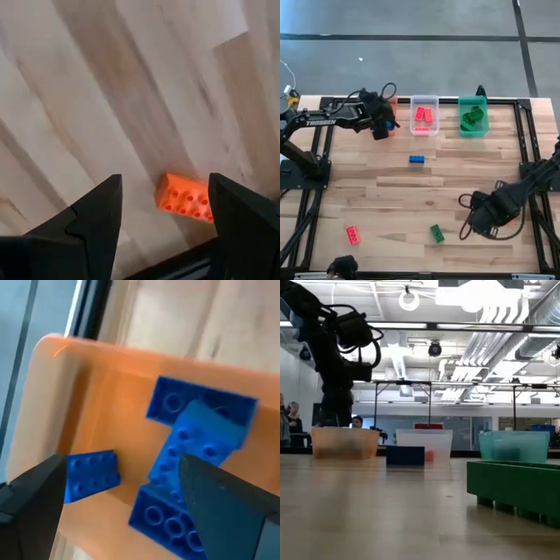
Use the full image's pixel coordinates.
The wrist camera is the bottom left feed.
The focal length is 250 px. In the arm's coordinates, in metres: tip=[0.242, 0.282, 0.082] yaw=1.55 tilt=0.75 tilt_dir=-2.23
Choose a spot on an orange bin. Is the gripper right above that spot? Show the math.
Orange bin: at (79, 397)
Where the gripper would land: (195, 455)
Gap right in the image ≈ -0.103 m
Gap up in the image ≈ 0.053 m
Image right, in the arm's axes = (cos(yaw), sin(yaw)) = (cos(1.55), sin(1.55)) = (0.021, 1.000)
Image up, in the arm's axes = (-sin(yaw), cos(yaw)) = (-1.000, 0.021)
Move = gap right × image right + gap up × image up = -0.103 × (0.021, 1.000) + 0.053 × (-1.000, 0.021) = (-0.055, -0.102) m
Target = tip + move = (0.242, 0.282) + (-0.055, -0.102) = (0.187, 0.180) m
Distance to move = √((-0.055)² + (-0.102)²) = 0.116 m
Lined up (within 0.02 m)? 0.116 ≥ 0.02, so no
